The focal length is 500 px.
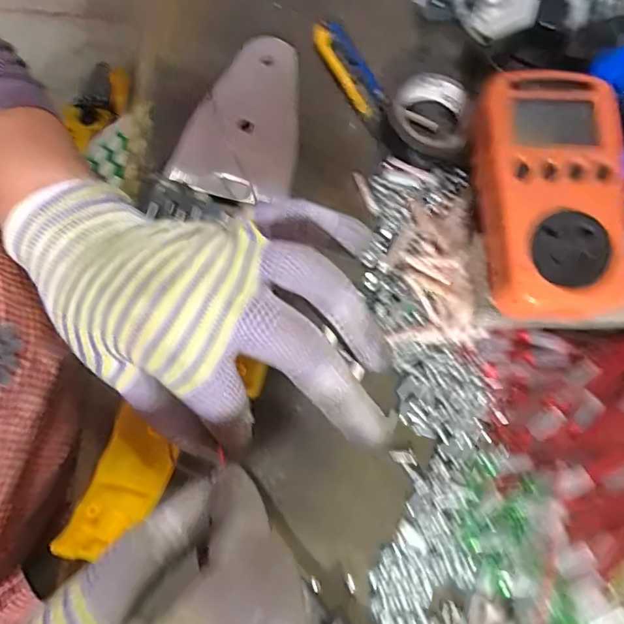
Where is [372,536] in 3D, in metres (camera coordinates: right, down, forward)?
(0.034, 0.126, 0.280)

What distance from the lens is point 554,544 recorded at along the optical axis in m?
0.254

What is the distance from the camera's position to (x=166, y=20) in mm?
351

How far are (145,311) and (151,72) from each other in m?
0.214

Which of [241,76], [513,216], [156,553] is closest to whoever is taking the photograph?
[156,553]

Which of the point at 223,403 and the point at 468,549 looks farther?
the point at 468,549

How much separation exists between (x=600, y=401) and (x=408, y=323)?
108 millimetres

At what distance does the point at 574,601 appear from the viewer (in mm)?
245

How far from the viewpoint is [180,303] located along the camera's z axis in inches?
7.47

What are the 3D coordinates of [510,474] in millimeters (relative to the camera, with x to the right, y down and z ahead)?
(107, 87, 269)

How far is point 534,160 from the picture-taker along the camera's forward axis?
254 millimetres

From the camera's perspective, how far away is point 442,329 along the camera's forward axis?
29.5cm

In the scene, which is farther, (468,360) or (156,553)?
(468,360)

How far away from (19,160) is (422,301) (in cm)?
22.4

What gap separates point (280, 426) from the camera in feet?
0.957

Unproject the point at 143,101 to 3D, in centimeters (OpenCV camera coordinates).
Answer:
(-11.0, -13.8, 32.6)

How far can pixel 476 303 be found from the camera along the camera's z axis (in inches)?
11.40

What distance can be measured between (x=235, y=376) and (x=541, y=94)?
21.7cm

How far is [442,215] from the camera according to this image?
1.017 ft

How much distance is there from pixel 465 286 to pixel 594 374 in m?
0.082

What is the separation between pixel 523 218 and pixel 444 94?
0.122 meters

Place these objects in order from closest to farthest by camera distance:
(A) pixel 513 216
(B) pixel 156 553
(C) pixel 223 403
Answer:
(B) pixel 156 553
(C) pixel 223 403
(A) pixel 513 216

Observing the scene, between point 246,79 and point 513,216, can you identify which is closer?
point 513,216
